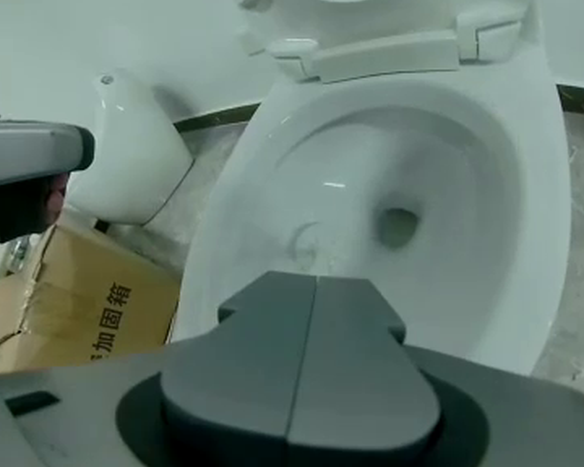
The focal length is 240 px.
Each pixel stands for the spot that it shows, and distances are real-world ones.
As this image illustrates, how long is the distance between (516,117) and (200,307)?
1.122ft

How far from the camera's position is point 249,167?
0.968ft

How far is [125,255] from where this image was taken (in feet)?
2.151

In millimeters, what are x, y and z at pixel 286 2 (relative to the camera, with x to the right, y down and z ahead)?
(-11, -281, 224)

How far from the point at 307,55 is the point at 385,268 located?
1.101ft

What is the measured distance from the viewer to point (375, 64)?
0.772ft

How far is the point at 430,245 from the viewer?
337 millimetres

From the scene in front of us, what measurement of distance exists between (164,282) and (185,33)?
899mm

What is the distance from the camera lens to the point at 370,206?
42.0cm

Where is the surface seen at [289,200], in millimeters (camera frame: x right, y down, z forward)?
(-4, -48, 353)

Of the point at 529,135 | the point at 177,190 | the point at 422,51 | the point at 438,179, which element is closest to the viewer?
the point at 529,135

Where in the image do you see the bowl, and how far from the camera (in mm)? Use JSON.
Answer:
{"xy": [531, 201], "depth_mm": 125}

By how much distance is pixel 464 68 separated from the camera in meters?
0.191

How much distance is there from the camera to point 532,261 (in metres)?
0.114

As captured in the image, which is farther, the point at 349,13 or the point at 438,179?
the point at 438,179

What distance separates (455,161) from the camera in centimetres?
26.8

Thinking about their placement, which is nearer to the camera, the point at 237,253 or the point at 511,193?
the point at 511,193

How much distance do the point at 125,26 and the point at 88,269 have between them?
38.89 inches
